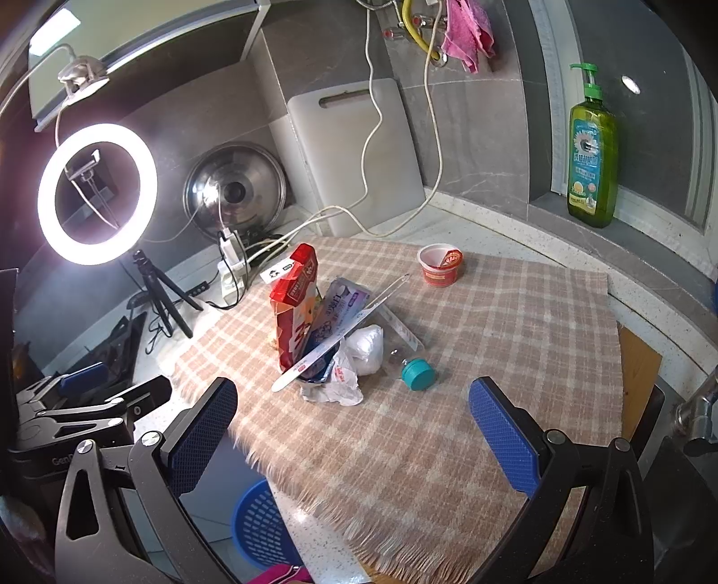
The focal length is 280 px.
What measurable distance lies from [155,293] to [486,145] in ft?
2.400

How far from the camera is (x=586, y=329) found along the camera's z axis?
0.274 meters

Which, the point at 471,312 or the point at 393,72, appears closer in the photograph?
the point at 471,312

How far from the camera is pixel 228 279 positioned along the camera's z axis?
1.800 ft

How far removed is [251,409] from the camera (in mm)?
333

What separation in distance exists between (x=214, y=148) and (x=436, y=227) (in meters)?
0.643

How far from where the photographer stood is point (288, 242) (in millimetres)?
662

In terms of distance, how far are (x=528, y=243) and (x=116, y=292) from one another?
1144 mm

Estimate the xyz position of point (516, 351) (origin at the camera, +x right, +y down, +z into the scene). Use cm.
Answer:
(19.8, 6.5, 29.1)

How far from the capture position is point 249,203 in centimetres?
71.6

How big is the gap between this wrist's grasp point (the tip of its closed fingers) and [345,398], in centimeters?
20.0

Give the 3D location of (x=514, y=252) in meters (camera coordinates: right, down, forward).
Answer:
(0.310, -0.089, 0.468)

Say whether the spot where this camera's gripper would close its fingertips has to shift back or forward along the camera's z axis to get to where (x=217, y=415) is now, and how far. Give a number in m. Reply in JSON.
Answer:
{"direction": "back", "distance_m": 0.044}

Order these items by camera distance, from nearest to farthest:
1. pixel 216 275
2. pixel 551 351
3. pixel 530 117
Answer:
1. pixel 551 351
2. pixel 530 117
3. pixel 216 275

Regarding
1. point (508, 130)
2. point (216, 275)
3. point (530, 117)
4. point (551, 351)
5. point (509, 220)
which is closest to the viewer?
point (551, 351)

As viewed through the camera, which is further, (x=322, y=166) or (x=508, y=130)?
(x=322, y=166)

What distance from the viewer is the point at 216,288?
0.637m

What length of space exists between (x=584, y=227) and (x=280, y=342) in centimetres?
50.9

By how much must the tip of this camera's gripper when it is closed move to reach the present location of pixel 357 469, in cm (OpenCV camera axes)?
(0.2, 13.2, 10.6)

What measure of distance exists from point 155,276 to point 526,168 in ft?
2.424

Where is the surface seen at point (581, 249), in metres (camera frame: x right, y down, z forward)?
(0.395, -0.085, 0.355)

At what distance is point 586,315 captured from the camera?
290 millimetres

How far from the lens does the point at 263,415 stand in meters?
0.324

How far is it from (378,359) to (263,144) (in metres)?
0.716

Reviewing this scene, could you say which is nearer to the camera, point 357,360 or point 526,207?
point 357,360

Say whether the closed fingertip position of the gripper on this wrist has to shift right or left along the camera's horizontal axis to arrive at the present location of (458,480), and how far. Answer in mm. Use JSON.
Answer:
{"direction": "right", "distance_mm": 95}

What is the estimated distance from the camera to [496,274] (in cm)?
41.7
